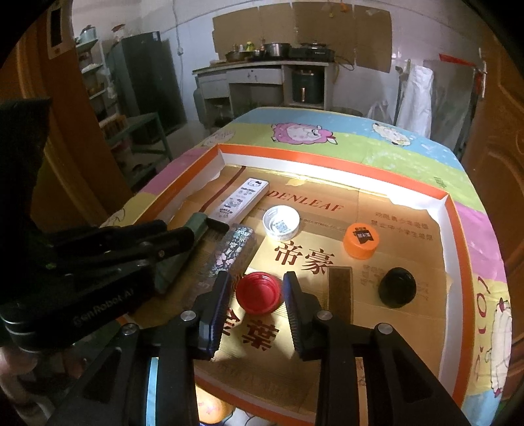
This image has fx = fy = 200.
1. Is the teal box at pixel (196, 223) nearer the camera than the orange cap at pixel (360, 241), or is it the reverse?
orange cap
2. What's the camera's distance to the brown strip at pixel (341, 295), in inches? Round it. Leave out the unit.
4
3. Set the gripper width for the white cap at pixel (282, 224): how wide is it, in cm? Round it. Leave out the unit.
3
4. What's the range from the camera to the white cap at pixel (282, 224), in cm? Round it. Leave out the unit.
16
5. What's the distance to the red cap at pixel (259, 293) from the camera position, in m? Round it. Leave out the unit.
0.13
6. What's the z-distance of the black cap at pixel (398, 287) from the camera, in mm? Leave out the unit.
114
